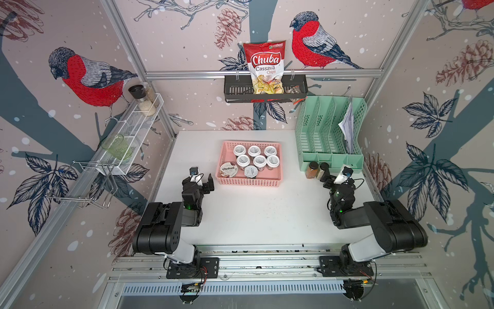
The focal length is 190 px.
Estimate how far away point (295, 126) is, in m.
1.24
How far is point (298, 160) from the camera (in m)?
1.10
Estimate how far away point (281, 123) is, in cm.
124.4
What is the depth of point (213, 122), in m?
1.23
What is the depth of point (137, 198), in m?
0.92
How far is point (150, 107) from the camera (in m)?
0.84
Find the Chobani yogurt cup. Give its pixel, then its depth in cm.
(228, 169), 99.4 cm
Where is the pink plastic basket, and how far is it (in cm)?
(242, 163), 99.3 cm
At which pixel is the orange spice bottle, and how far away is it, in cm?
(309, 174), 97.7 cm
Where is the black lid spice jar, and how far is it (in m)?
(138, 91), 0.796 m
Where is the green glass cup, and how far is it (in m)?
(116, 144), 0.703 m
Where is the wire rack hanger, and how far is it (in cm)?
(94, 183), 68.5 cm
